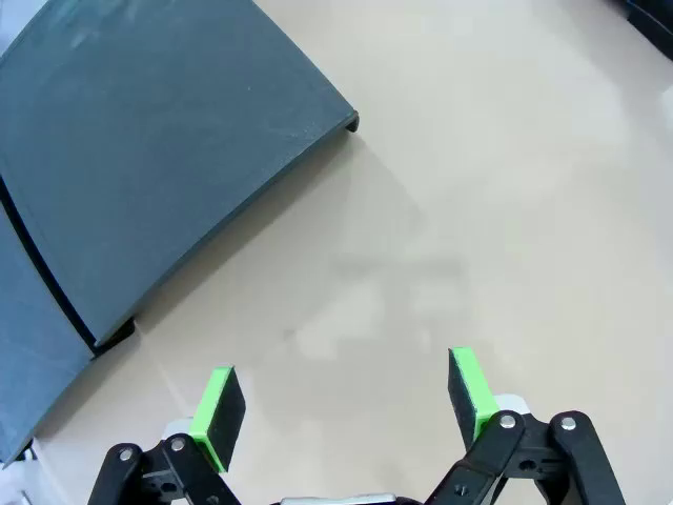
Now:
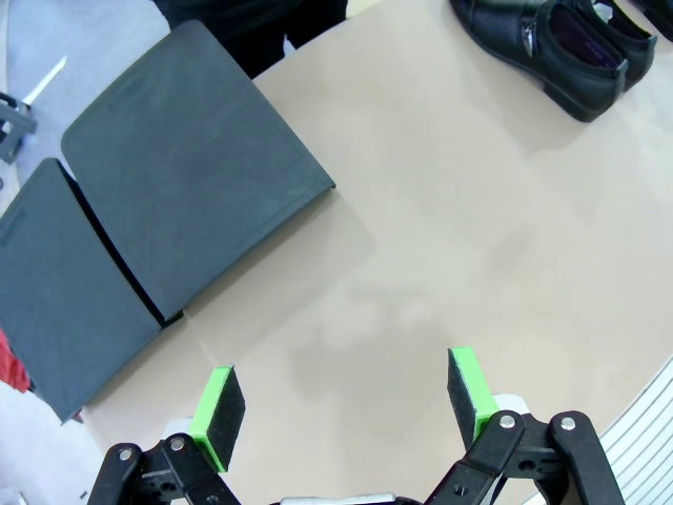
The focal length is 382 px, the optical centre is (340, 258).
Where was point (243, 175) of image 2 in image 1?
[205, 107]
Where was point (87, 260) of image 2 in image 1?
[1, 254]
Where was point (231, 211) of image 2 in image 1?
[186, 168]
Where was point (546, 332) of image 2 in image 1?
[656, 349]
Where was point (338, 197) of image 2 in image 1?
[361, 146]
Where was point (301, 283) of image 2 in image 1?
[305, 281]
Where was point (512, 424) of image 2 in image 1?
on the gripper
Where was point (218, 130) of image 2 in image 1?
[169, 44]
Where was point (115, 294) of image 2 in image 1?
[33, 302]
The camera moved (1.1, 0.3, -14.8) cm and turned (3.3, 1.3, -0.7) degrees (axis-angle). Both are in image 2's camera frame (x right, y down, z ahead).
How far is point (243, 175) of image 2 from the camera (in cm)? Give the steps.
Match in image 1: (205, 107)
Lens distortion: too large to triangulate
Depth ≈ 34.6 cm
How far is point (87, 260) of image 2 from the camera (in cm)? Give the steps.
Match in image 1: (1, 254)
Lens distortion: too large to triangulate
Depth ≈ 34.5 cm
